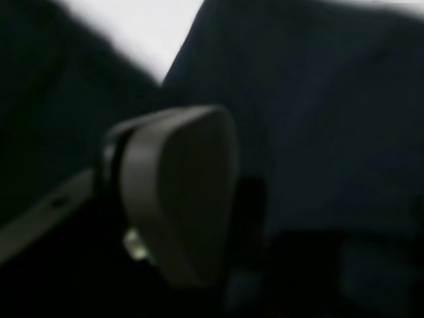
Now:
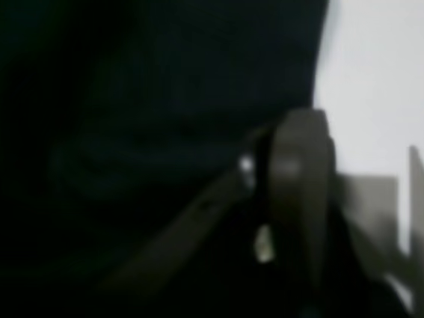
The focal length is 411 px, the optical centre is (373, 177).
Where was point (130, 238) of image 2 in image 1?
[391, 190]
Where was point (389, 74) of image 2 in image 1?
out of view
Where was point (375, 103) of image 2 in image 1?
out of view
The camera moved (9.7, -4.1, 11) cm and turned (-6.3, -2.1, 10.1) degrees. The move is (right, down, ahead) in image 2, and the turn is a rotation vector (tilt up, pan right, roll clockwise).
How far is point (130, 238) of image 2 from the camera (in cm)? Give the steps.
In image 1: (391, 190)
Lens distortion: small
Corrected for the turn = (391, 190) rotated by (6.3, 2.1, -10.1) degrees = (404, 140)
Disparity in x = 404 - 130 = 274 px
Pixels from centre = 404 - 373 = 31 px
Depth = (focal length * move right - pixels from centre * move ahead) / disparity = (411 * 9.7 - 31 * 11) / 274 = (3986.7 - 341) / 274 = 3645.7 / 274 = 13.3 cm
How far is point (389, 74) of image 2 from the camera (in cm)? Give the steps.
In image 1: out of view, so can't triangulate
Depth by eye ~ 16.7 cm
